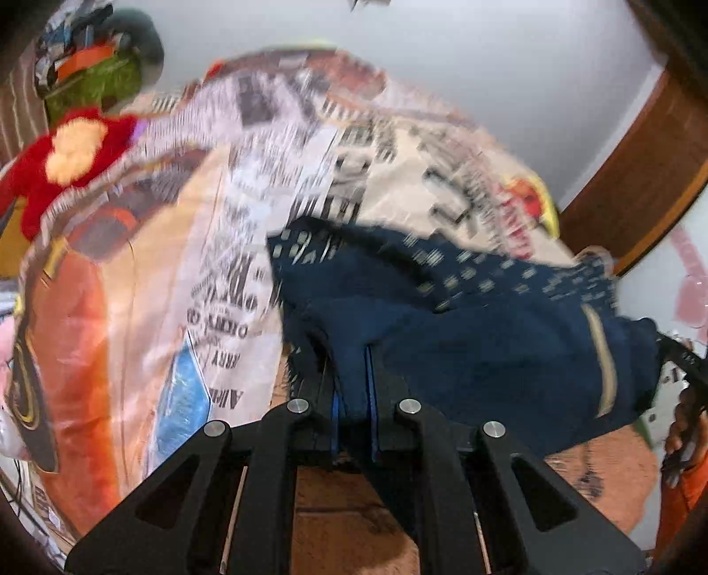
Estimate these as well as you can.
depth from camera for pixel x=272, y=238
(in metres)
0.260 metres
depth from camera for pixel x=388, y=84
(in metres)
0.534 metres
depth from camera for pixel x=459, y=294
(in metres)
0.224 metres
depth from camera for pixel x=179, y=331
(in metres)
0.202 metres
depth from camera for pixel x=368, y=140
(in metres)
0.311 metres
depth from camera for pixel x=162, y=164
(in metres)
0.251 metres
